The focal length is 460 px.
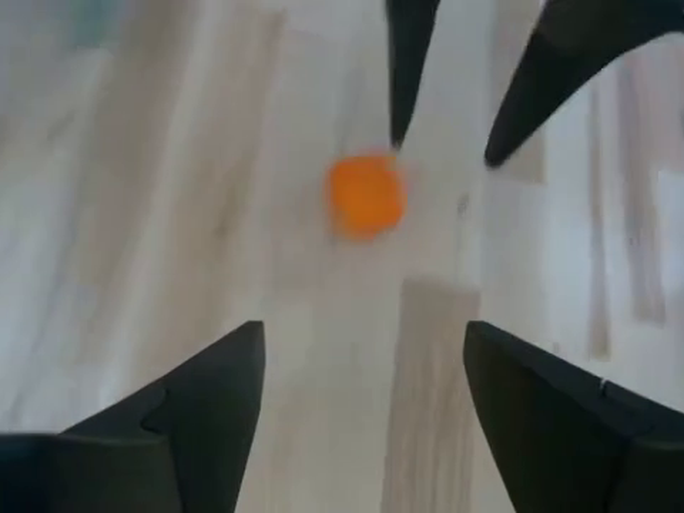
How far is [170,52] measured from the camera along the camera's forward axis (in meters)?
0.244

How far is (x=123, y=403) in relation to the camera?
6.5 centimetres

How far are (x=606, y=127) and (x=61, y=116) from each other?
0.330 m

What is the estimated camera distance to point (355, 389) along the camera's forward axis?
22.4cm

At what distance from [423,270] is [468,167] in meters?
0.072

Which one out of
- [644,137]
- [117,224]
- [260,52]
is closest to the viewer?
[117,224]

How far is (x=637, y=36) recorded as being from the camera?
5.86 inches

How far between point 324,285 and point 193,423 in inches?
6.79

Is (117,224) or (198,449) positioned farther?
(117,224)

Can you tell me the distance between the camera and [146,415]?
0.200 ft

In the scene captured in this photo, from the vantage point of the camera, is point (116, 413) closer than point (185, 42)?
Yes

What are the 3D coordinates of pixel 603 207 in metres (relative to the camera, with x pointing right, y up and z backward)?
(0.166, 0.031, -0.296)

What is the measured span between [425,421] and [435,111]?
6.98 inches

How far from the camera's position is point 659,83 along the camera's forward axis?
0.342 meters

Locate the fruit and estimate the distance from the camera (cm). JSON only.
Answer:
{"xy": [365, 193], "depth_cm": 23.3}

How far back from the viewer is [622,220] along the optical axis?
0.298 m

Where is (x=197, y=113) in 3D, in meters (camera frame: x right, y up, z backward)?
(-0.076, 0.075, -0.239)

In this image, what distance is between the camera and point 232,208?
23.1cm
